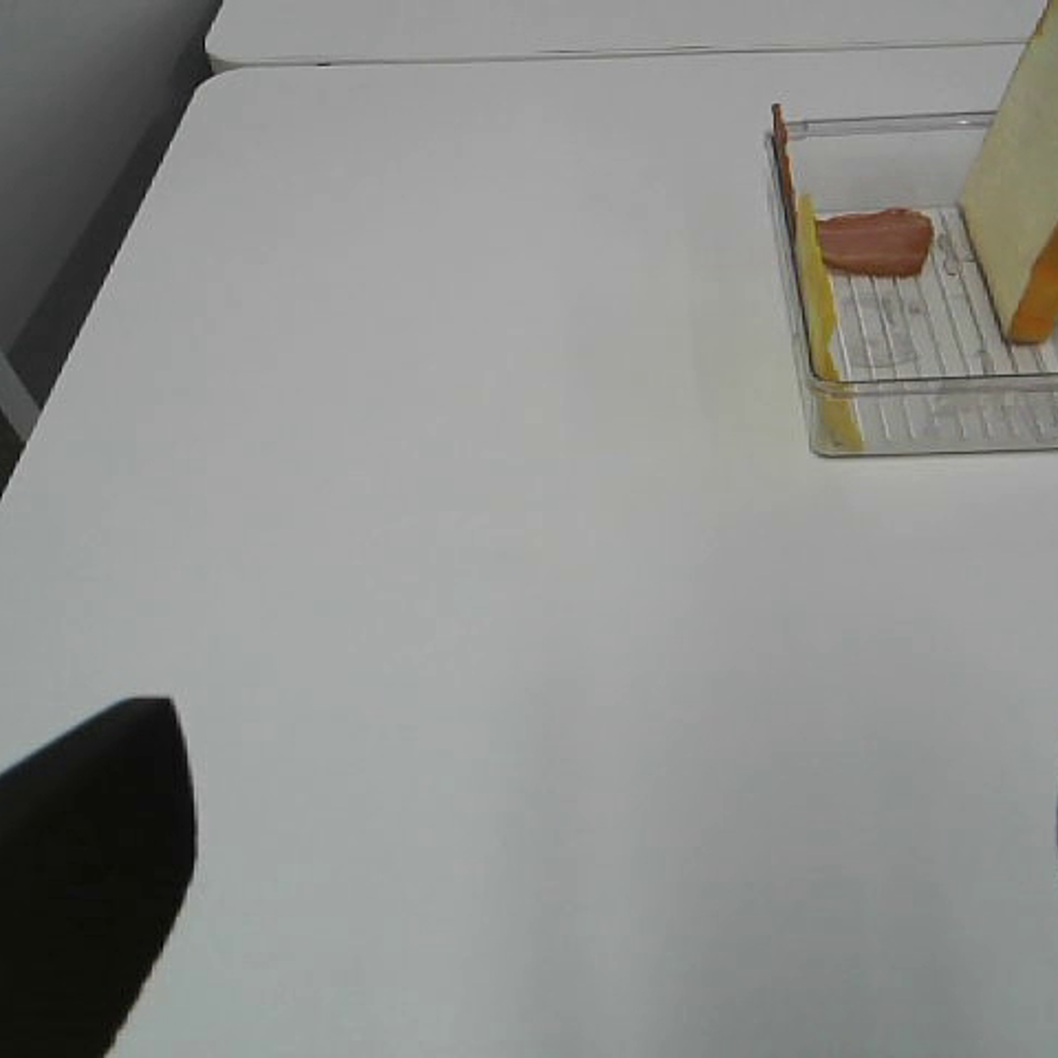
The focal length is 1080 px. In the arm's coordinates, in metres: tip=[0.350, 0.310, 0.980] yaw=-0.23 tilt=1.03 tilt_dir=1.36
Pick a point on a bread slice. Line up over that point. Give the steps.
Bread slice: pixel (1043, 186)
Where the gripper would land: below the picture
Gap right in the picture ~ 0.180 m
Gap up in the picture ~ 0.346 m
Picture right, in the arm's axes = (cos(yaw), sin(yaw)) = (cos(-0.23), sin(-0.23)) = (0.974, -0.228)
Picture up, in the arm's axes = (-sin(yaw), cos(yaw)) = (0.228, 0.974)
Move = gap right * picture right + gap up * picture up = 0.180 * (0.974, -0.228) + 0.346 * (0.228, 0.974) = (0.254, 0.296) m
New position = tip + move = (0.350, 0.310) + (0.254, 0.296) = (0.604, 0.606) m
Length of the move = sqrt(0.254**2 + 0.296**2) = 0.390 m
Lined up before moving (within 0.02 m)? 0.390 >= 0.02, so no
